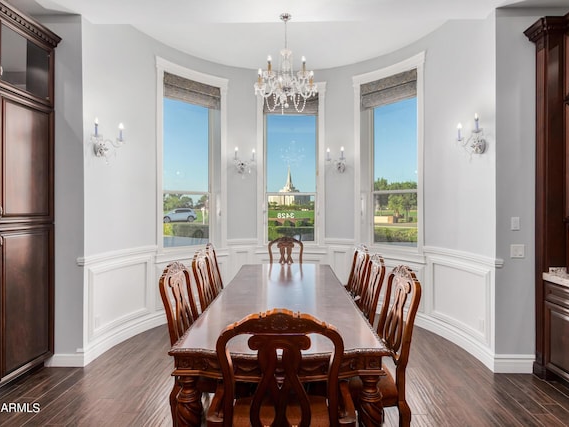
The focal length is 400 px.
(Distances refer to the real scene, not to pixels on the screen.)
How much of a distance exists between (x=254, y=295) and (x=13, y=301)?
1.87m

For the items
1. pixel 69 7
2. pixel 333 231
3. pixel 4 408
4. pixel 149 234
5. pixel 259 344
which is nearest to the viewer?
pixel 259 344

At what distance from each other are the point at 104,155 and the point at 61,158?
1.34ft

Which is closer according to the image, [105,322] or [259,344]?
[259,344]

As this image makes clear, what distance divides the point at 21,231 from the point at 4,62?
1.28 m

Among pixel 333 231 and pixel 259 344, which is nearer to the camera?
pixel 259 344

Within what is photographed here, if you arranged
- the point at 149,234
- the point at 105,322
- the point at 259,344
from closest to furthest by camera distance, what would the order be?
the point at 259,344
the point at 105,322
the point at 149,234

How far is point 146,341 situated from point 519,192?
3836mm

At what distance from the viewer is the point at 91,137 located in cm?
367

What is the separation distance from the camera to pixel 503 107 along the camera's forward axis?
3.37 meters

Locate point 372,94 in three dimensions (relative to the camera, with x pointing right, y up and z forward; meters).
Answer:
(1.18, 1.59, 5.36)

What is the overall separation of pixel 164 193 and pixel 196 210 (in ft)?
1.76

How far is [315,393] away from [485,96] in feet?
9.75

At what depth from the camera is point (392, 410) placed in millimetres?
2742

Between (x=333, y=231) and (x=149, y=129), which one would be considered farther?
(x=333, y=231)

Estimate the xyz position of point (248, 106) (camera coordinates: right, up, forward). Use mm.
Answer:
(-509, 1517, 5695)

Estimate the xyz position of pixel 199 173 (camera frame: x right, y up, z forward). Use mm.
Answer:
(-1153, 543, 5466)

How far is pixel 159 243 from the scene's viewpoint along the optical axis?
482 cm

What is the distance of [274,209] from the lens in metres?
5.84

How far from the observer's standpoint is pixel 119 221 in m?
4.17

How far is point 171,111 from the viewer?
5114 mm

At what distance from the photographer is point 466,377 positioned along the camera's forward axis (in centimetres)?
325

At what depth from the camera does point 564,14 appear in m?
3.35
